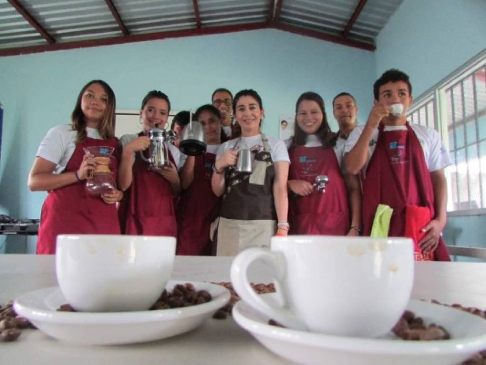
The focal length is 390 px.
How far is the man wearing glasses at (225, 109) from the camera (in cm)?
210.7
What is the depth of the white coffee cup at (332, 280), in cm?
30.3
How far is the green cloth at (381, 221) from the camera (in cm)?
138.9
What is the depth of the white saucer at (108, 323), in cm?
30.5
